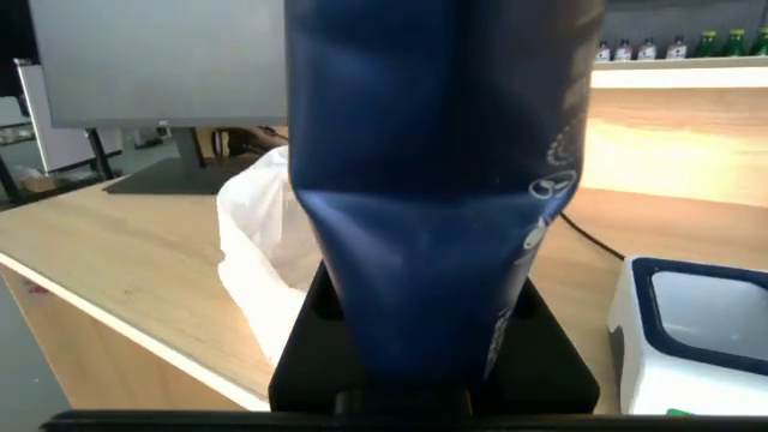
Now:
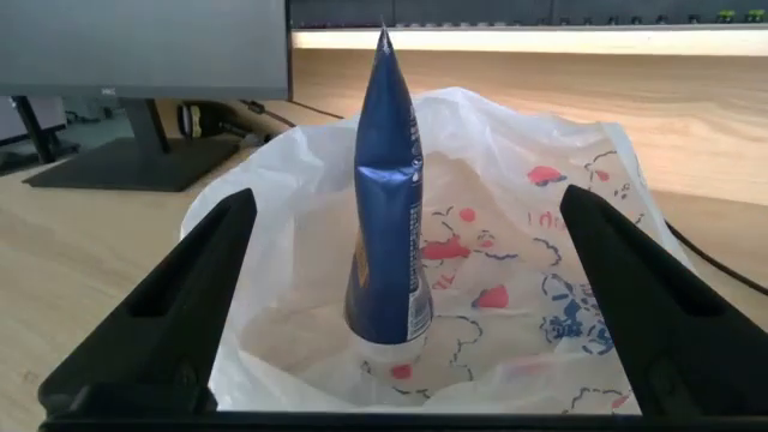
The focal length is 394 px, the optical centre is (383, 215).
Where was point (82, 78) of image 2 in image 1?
[145, 114]
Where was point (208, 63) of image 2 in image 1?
[233, 100]
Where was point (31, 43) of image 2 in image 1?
[112, 91]
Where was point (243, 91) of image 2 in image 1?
[257, 120]
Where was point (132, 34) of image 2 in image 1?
[181, 82]
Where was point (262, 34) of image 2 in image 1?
[270, 79]
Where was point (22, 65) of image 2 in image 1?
[105, 106]
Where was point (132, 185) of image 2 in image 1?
[179, 190]
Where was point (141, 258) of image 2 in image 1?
[185, 235]
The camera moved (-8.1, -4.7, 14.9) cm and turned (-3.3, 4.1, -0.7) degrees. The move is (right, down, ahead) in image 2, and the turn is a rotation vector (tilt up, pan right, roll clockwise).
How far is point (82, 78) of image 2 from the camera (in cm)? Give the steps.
Same point in image 1: (145, 114)
Lens distortion: small
Corrected for the turn = (145, 114) rotated by (3.3, -4.1, 0.7) degrees = (102, 81)
Parallax in x = 102 - 82 = 20 px
Pixels from centre = 102 - 383 = -281 px
Depth = (focal length * move right - pixels from centre * move ahead) / parallax = (394 * (-8.1) - (-281) * 14.9) / 20 = (-3191.4 - (-4186.9)) / 20 = 995.5 / 20 = 49.8 cm
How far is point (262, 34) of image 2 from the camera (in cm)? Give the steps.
Same point in image 1: (270, 79)
Lens distortion: small
Corrected for the turn = (270, 79) rotated by (3.3, -4.1, 0.7) degrees = (238, 48)
Parallax in x = 238 - 262 = -24 px
Pixels from centre = 238 - 383 = -145 px
Depth = (focal length * move right - pixels from centre * move ahead) / parallax = (394 * (-8.1) - (-145) * 14.9) / (-24) = (-3191.4 - (-2160.5)) / (-24) = -1030.9 / (-24) = 43.0 cm
